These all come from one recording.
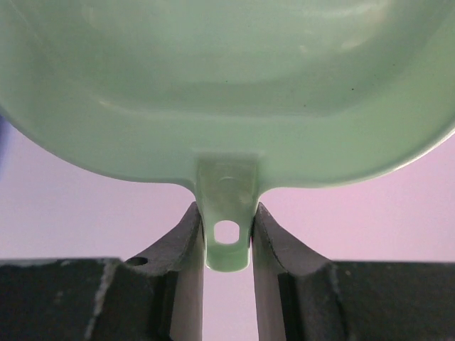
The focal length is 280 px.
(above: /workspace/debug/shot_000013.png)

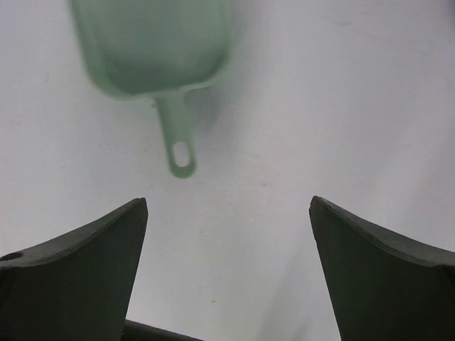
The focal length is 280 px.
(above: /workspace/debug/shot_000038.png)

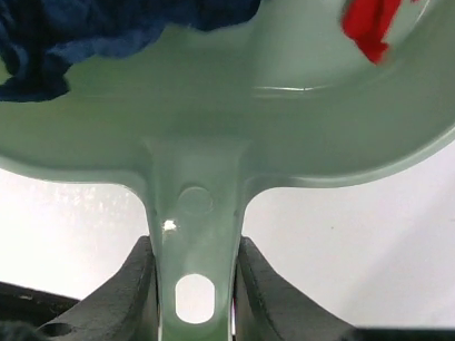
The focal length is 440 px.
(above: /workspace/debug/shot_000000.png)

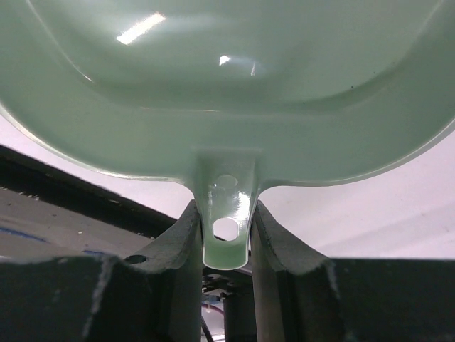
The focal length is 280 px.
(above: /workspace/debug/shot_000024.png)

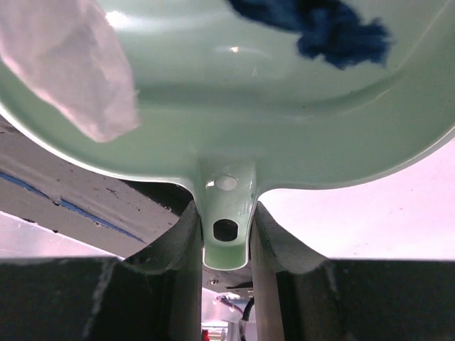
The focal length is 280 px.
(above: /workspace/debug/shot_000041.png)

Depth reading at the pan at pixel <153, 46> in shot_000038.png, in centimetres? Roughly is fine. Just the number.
27
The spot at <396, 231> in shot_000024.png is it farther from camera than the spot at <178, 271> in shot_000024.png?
Yep.
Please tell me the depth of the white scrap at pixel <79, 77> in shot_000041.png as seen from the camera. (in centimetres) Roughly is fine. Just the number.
10
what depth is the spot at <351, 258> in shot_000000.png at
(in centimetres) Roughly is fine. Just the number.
20
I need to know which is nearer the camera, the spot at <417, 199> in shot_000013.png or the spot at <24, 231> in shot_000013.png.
spot at <24, 231> in shot_000013.png
